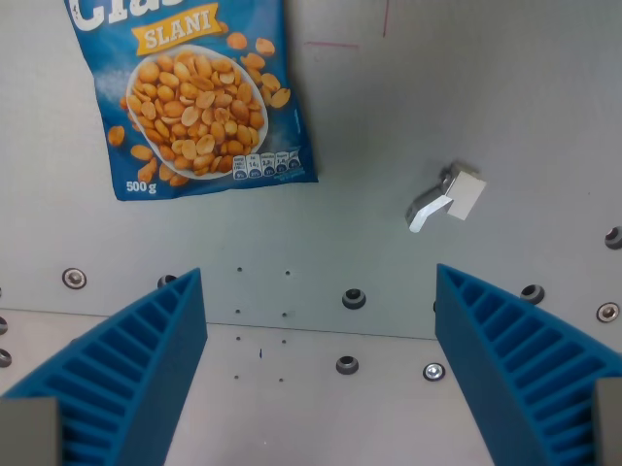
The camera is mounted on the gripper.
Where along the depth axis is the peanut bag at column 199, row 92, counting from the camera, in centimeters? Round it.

It's about 36 centimeters away.

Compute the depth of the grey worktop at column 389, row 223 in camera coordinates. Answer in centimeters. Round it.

Roughly 43 centimeters.

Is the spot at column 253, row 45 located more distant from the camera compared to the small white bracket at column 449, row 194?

no

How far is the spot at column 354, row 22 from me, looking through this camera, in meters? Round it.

The depth is 0.37 meters.

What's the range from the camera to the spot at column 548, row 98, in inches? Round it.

It's roughly 15 inches from the lens.

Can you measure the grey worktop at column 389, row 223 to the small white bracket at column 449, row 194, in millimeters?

About 51 millimeters apart.

